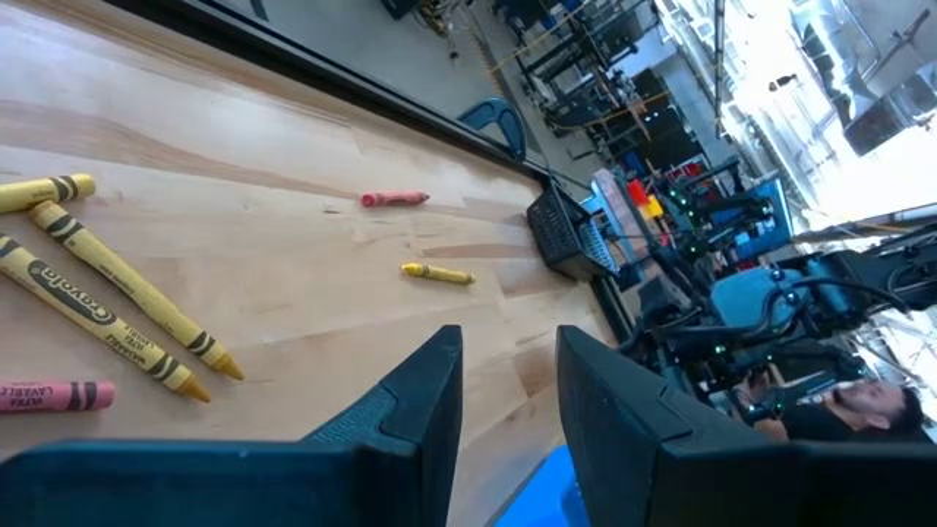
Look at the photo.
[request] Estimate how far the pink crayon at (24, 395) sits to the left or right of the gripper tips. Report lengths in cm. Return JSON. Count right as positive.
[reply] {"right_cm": -14.0}
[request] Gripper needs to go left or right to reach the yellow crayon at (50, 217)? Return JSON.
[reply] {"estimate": "left"}
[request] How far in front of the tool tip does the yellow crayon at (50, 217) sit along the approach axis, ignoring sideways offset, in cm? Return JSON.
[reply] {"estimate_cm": 6.3}
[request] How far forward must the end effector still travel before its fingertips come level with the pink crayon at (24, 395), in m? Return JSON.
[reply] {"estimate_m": 0.018}
